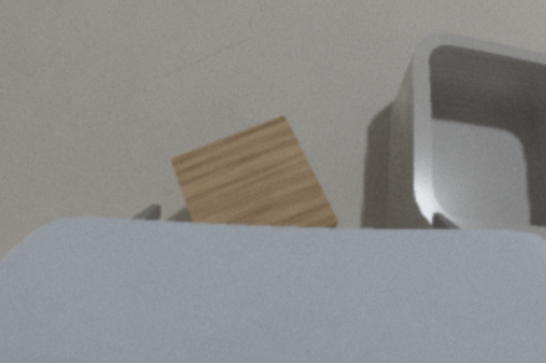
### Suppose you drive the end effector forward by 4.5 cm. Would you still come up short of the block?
nope

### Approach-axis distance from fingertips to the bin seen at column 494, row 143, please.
approximately 9 cm

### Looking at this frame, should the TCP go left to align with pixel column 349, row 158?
nope

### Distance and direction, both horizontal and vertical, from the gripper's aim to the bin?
11 cm right, 0 cm up

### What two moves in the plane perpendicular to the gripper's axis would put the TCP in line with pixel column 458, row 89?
9 cm right, 3 cm up

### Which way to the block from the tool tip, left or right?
left

